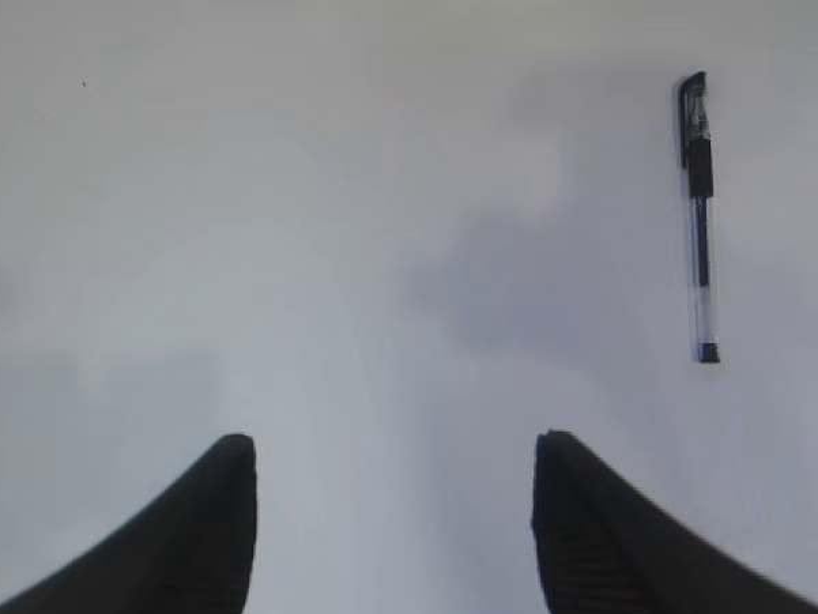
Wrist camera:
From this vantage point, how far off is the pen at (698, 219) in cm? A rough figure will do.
About 33 centimetres.
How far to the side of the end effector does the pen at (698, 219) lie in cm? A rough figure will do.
Looks like 15 centimetres right.
